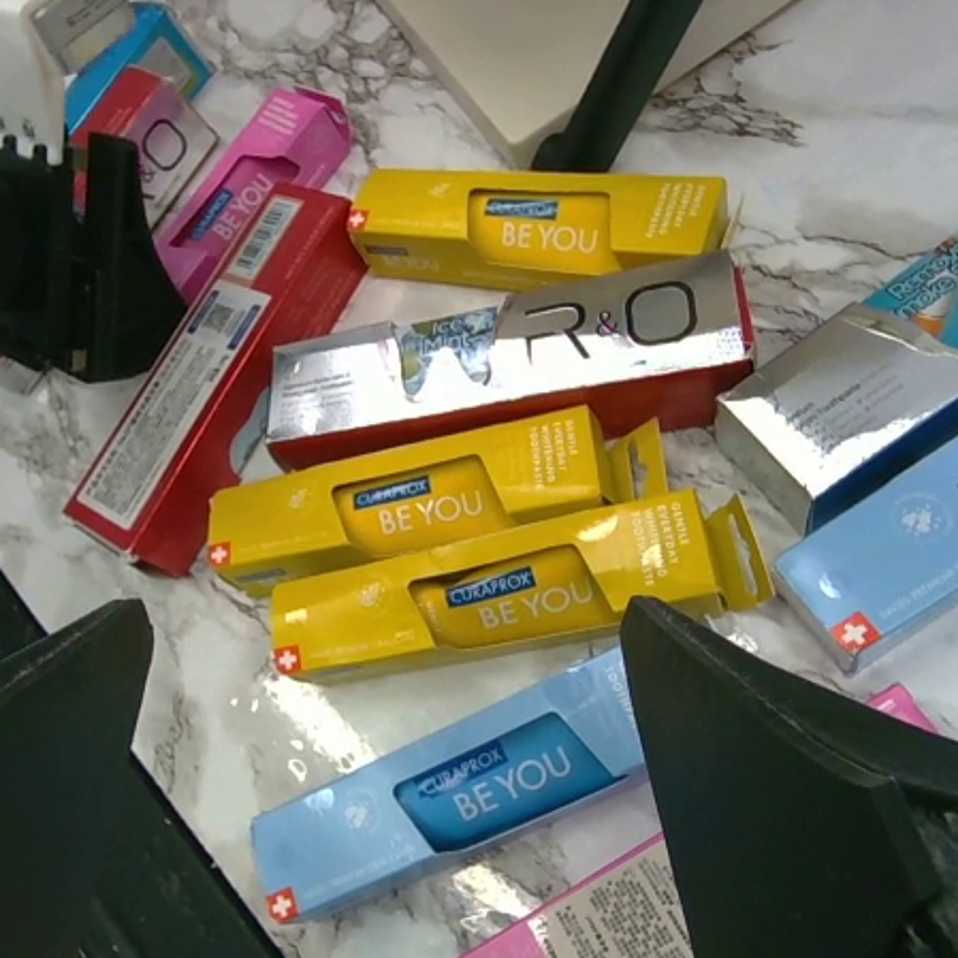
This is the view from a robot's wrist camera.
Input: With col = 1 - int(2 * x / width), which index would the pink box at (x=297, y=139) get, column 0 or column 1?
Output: column 1
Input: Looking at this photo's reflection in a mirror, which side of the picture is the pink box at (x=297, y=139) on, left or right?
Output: right
